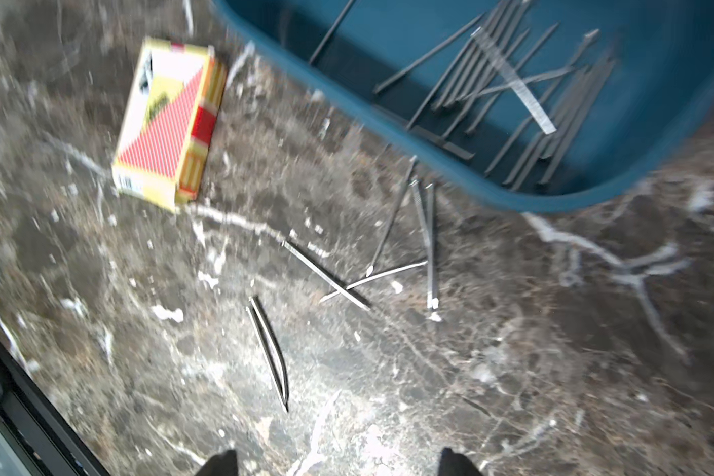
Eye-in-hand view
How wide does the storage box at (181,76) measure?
around 3 inches

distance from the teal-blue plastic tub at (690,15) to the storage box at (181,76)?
around 12 inches

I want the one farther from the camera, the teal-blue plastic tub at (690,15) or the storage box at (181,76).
the storage box

